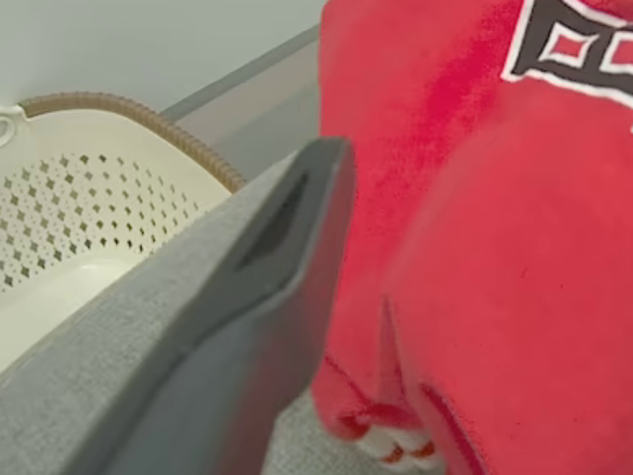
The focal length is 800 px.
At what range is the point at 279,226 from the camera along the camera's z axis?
93mm

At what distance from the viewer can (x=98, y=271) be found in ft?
2.345

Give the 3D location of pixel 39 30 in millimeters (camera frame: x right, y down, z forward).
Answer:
(-191, -146, 588)

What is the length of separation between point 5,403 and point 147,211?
434 millimetres

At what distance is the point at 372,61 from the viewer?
0.181m

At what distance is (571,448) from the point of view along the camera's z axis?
0.310 ft

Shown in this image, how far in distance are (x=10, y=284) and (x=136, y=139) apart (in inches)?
6.31

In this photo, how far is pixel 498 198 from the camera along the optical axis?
11.6 cm

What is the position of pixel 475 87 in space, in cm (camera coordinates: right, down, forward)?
(3.2, -3.0, 15.6)

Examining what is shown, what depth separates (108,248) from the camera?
70.9cm

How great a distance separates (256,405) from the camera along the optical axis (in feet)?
0.262

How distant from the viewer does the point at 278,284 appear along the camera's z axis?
8.4 cm

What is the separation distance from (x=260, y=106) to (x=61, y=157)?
219mm

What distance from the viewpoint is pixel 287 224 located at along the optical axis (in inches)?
3.69

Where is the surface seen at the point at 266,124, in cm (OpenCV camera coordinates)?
(-4.6, -10.9, 78.7)

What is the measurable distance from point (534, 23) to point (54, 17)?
499 millimetres
